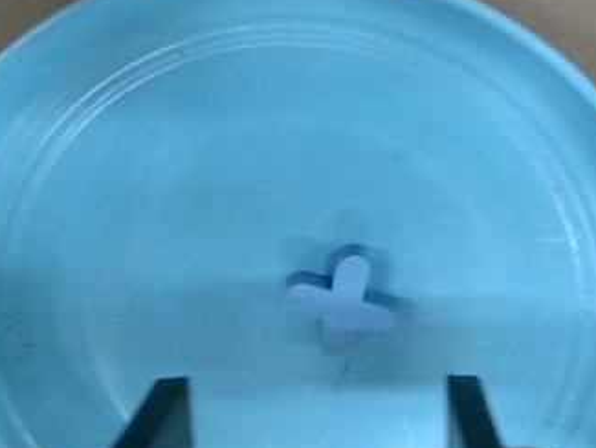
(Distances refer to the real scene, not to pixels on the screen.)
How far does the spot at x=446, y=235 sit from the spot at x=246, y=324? 0.059 m
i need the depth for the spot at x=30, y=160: 0.180 m
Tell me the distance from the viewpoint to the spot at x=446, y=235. 0.184 m
